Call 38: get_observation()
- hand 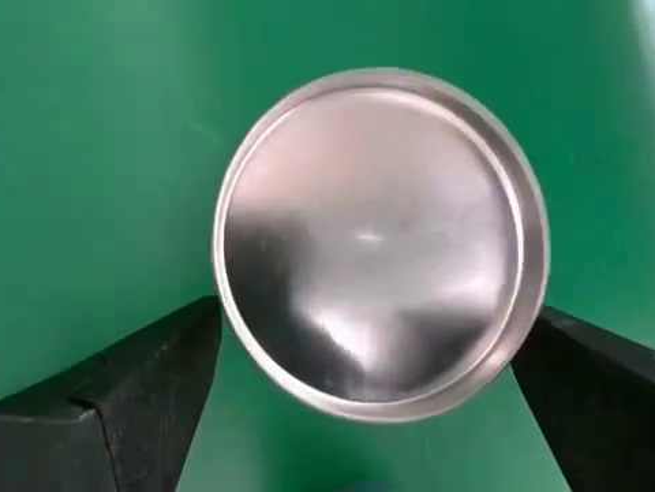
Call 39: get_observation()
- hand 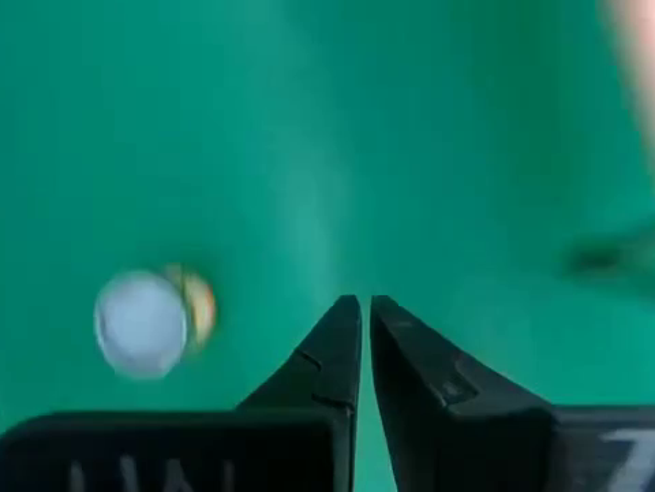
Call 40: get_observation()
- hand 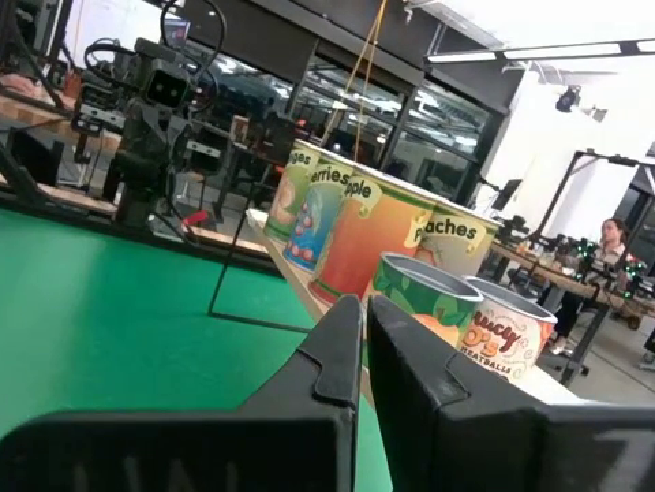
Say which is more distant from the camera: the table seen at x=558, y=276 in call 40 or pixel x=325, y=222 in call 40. table seen at x=558, y=276 in call 40
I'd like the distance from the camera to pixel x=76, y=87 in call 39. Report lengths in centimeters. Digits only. 36.3
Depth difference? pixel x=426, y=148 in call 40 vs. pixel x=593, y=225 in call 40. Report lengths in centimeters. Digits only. 116.3
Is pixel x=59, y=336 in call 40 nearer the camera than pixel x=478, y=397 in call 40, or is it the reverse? pixel x=478, y=397 in call 40
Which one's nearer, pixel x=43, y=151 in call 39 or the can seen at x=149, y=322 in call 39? can seen at x=149, y=322 in call 39
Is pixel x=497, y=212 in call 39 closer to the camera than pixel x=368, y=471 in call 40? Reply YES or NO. YES
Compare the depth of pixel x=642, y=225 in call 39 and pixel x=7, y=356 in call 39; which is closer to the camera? pixel x=642, y=225 in call 39
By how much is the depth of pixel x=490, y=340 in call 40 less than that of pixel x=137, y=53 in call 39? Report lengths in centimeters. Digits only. 10.8
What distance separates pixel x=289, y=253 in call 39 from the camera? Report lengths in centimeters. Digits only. 34.1
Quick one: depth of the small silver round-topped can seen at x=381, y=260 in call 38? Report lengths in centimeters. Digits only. 9.5
